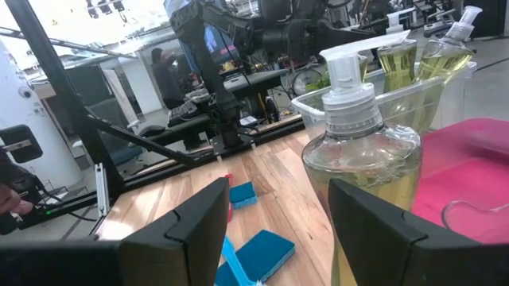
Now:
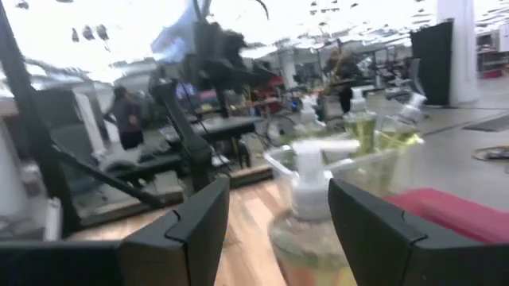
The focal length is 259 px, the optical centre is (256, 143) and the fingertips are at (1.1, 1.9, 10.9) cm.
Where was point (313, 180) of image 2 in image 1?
[349, 91]
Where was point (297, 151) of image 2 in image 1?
[328, 58]
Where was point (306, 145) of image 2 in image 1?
[339, 52]
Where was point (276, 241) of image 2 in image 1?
[311, 165]
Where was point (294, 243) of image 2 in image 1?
[331, 164]
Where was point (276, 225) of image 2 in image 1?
[309, 151]
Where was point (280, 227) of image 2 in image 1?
[315, 150]
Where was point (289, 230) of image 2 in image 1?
[325, 151]
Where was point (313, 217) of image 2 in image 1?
[351, 132]
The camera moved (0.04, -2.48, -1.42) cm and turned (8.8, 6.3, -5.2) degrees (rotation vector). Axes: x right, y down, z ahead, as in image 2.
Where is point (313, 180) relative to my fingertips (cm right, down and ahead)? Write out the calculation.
Same point in image 1: (349, 91)
Lens distortion: small
Without the rotation = (349, 91) rotated by (-8.8, -6.3, 5.2) degrees = (319, 139)
Disparity in y = 139 - 180 = -41 px
Pixels from centre = 139 - 143 = -4 px
Depth = (focal length * move down - pixels from centre * move ahead) / disparity = (259 * (-2.48) - (-4) * (-1.42)) / (-41) = (-642.32 - 5.68) / (-41) = -648 / (-41) = 15.8 cm
Right of the camera = (x - centre x) * depth / focal length = (313 - 256) * 15.8 / 259 = 3.5 cm
Down from the camera = (y - centre y) * depth / focal length = (180 - 143) * 15.8 / 259 = 2.3 cm
Offset = (right, down, depth) - fingertips = (3.5, 2.3, 15.8) - (1.1, 1.9, 10.9) = (2.4, 0.4, 4.9) cm
Is that point where the fingertips would close? no
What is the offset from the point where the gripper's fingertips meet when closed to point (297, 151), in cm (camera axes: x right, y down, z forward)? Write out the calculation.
Same point in image 1: (328, 58)
Lens distortion: small
Without the rotation = (328, 58) rotated by (-8.8, -6.3, 5.2) degrees = (301, 107)
Disparity in y = 107 - 151 = -44 px
Pixels from centre = 107 - 143 = -36 px
Depth = (focal length * move down - pixels from centre * move ahead) / disparity = (259 * (-2.48) - (-36) * (-1.42)) / (-44) = (-642.32 - 51.12) / (-44) = -693.44 / (-44) = 15.8 cm
Right of the camera = (x - centre x) * depth / focal length = (297 - 256) * 15.8 / 259 = 2.5 cm
Down from the camera = (y - centre y) * depth / focal length = (151 - 143) * 15.8 / 259 = 0.5 cm
Offset = (right, down, depth) - fingertips = (2.5, 0.5, 15.8) - (1.1, 1.9, 10.9) = (1.4, -1.4, 4.9) cm
Is that point where the fingertips would close? no
